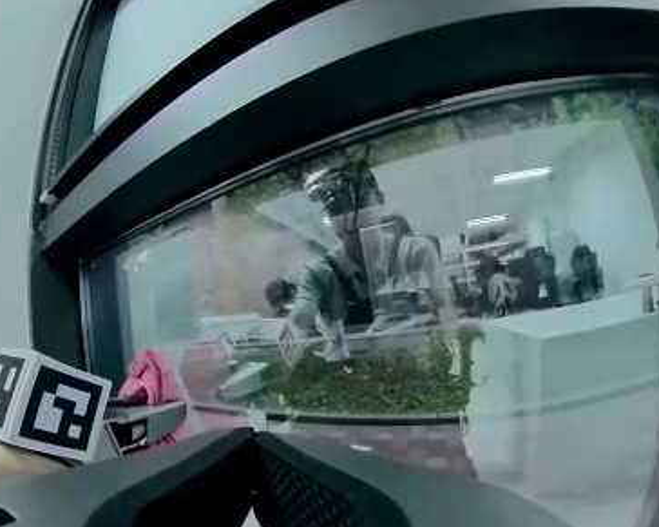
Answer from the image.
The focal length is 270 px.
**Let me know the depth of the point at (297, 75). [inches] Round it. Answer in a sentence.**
The distance between the lens and the point at (297, 75) is 7 in.

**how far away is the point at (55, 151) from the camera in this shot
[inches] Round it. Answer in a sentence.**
From the lens, the point at (55, 151) is about 13 in away.

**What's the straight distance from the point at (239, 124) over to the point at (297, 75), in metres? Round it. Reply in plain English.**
Straight-line distance, the point at (239, 124) to the point at (297, 75): 0.06 m.

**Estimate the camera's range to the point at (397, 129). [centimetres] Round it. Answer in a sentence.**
Relative to the camera, the point at (397, 129) sits at a depth of 25 cm.

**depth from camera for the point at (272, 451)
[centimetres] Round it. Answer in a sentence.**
The point at (272, 451) has a depth from the camera of 8 cm.

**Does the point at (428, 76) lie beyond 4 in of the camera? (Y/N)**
Y

